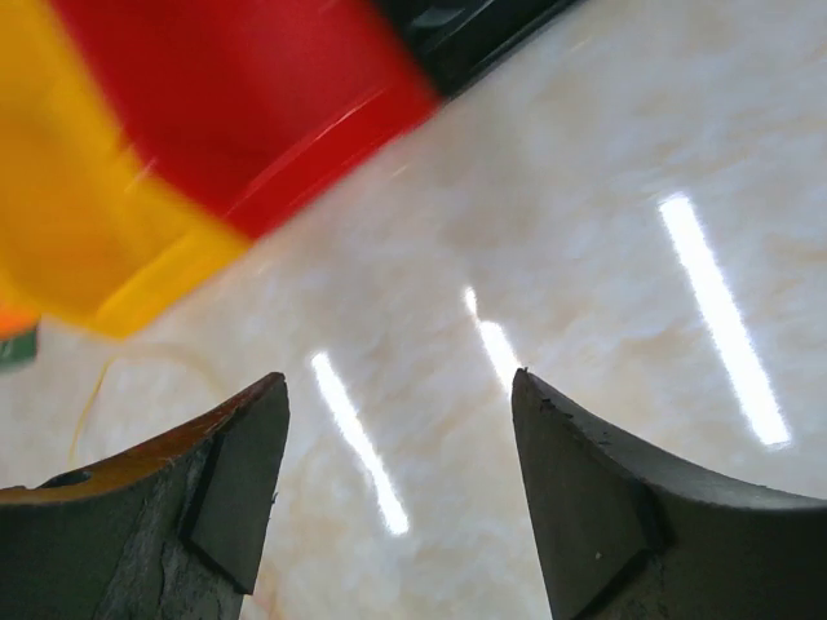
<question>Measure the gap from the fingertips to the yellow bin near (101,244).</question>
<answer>11.0 in</answer>
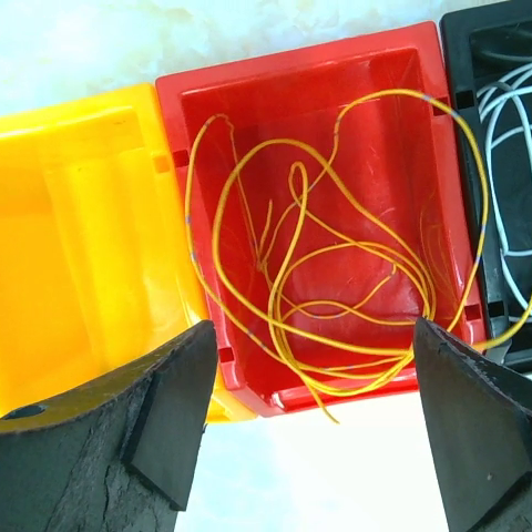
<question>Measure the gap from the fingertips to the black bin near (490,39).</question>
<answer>5.6 in</answer>
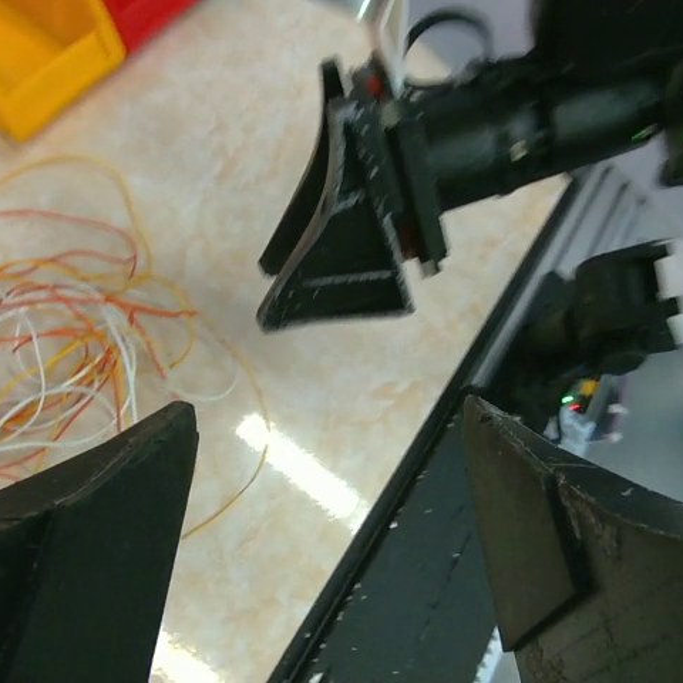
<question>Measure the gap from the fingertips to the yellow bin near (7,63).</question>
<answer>17.5 in</answer>
